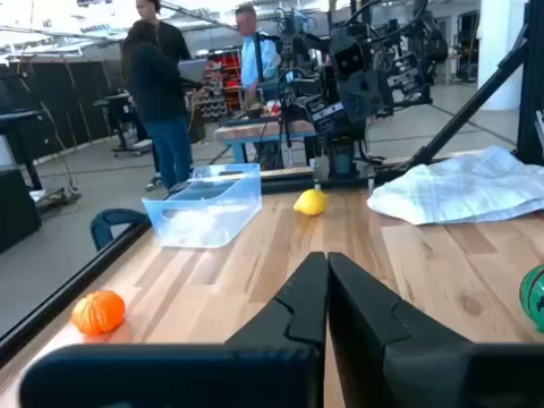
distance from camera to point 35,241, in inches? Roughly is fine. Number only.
127
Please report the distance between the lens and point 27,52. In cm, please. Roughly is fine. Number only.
438
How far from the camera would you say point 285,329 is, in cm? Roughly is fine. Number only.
6
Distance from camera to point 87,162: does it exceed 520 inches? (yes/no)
no
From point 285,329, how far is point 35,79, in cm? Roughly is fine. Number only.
525
